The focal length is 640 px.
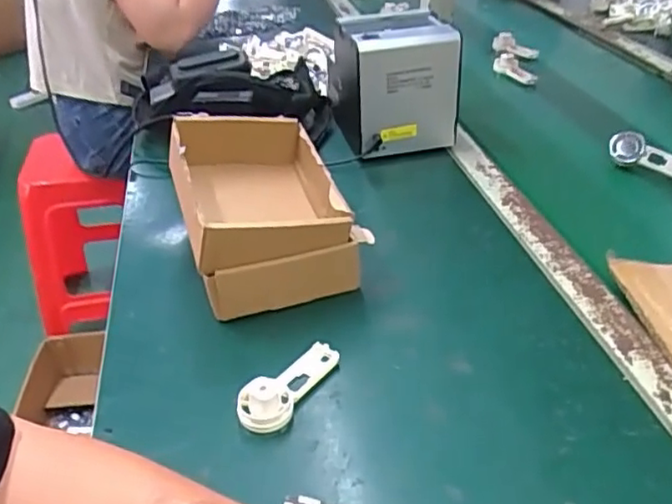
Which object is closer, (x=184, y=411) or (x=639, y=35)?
(x=184, y=411)

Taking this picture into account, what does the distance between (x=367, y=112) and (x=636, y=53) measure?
72.0cm

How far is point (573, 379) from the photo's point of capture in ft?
1.58

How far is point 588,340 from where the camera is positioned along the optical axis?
521 mm

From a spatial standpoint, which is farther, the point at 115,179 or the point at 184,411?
the point at 115,179

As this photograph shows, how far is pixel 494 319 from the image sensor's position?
54.4cm

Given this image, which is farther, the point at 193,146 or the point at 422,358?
the point at 193,146

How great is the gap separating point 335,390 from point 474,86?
857mm

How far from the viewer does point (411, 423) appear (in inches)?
18.02

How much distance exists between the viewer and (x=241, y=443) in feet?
1.49

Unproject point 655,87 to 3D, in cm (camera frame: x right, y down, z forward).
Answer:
(54.7, -28.2, 109.4)

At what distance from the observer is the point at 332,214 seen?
1.779ft

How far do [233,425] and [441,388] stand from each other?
157 mm

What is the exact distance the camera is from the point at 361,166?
79.0cm

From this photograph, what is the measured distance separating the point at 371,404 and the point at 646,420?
19.5cm

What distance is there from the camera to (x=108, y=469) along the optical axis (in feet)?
1.19

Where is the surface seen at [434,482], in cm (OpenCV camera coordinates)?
(6.4, 15.0, 41.5)

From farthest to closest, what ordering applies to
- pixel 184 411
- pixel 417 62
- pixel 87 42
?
pixel 87 42 > pixel 417 62 > pixel 184 411

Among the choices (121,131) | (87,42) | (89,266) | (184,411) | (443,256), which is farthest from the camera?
(89,266)

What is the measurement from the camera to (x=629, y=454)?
0.43 meters

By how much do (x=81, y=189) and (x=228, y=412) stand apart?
102.6 centimetres

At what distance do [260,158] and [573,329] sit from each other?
0.34m

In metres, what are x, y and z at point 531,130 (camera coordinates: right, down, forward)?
(0.271, -0.169, 0.887)
